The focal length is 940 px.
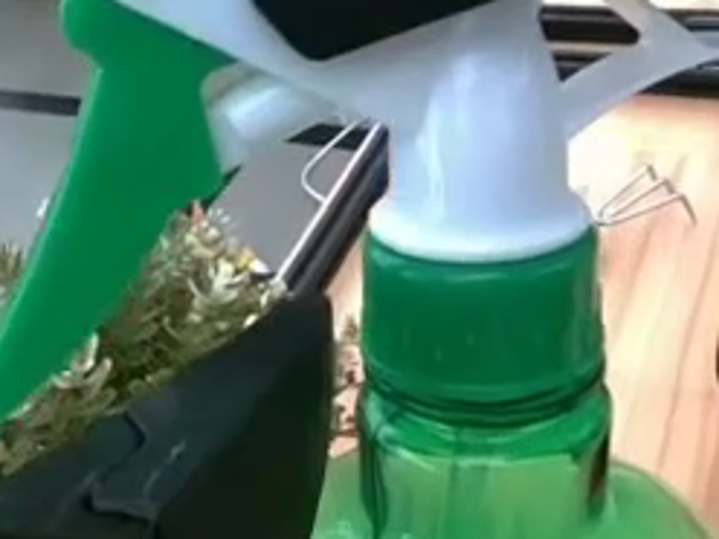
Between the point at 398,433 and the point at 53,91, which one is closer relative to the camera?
the point at 398,433

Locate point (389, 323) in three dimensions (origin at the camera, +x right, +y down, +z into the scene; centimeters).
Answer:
(0.4, 0.6, 11.0)

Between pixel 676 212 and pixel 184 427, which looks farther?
pixel 676 212

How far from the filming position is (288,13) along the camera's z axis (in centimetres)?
9.7

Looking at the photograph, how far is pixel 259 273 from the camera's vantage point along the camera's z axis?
385 mm

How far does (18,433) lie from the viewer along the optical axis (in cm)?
31.2

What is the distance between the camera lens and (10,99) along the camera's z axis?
2.693 metres

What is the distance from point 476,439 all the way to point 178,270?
253 millimetres

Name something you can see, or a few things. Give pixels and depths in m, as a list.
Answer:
- green trigger (82, 201): 0.108 m

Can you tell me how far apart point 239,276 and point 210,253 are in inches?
0.56

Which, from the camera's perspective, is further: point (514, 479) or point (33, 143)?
point (33, 143)

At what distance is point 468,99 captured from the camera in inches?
3.99

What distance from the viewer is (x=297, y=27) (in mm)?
97

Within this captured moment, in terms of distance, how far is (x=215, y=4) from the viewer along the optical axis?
3.87 inches

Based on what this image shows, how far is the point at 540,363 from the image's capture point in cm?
10.7

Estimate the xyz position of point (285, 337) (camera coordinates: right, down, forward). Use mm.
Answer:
(-7, 7, 96)

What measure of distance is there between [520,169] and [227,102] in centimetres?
3.4

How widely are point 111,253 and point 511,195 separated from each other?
46 millimetres
